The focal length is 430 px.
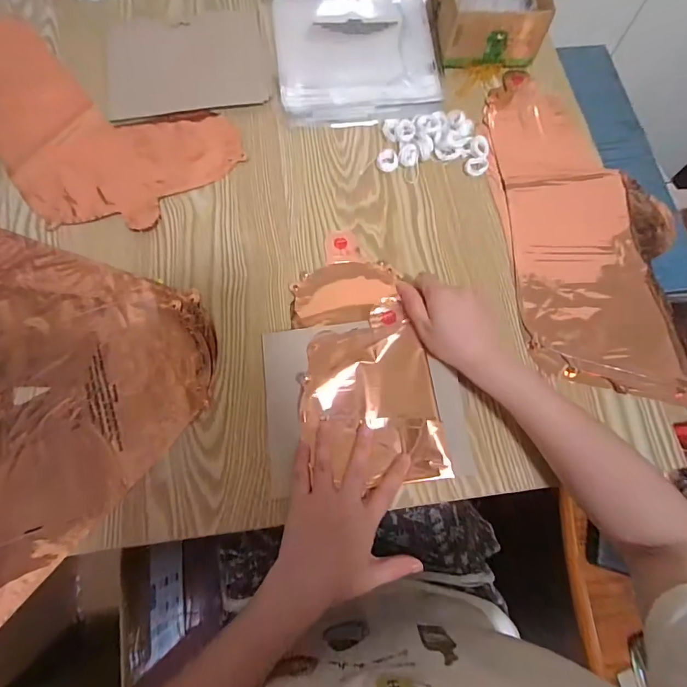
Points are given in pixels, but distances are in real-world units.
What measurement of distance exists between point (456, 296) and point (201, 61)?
1.581 feet

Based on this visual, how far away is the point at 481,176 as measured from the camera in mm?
527

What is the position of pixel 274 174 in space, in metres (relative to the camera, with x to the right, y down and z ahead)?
(-0.084, -0.206, 0.526)

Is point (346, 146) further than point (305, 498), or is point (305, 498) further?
point (346, 146)

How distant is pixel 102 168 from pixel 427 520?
1.866 feet

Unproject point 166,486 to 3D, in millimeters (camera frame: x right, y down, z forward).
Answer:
(-164, 133, 401)

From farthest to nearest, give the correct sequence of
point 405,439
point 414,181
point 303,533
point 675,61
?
1. point 675,61
2. point 414,181
3. point 405,439
4. point 303,533

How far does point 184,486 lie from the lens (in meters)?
0.402

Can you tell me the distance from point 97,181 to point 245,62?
254 mm

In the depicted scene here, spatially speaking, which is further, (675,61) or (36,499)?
(675,61)

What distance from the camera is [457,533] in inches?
20.60

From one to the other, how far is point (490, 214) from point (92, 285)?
460mm

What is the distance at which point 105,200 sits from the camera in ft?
1.652

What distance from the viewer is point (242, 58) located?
58.2 centimetres

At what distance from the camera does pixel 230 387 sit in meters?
0.437

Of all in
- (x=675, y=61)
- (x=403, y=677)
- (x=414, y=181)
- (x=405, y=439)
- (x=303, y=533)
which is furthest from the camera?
(x=675, y=61)

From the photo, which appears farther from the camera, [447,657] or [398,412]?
[398,412]

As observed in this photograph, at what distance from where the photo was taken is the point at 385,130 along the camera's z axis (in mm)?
547

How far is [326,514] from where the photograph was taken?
38.4 centimetres

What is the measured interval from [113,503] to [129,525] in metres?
0.025

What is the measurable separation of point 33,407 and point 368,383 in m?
0.330

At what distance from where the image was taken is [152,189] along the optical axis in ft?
1.667

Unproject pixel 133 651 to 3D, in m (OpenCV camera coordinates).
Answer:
(-0.376, 0.550, 0.771)
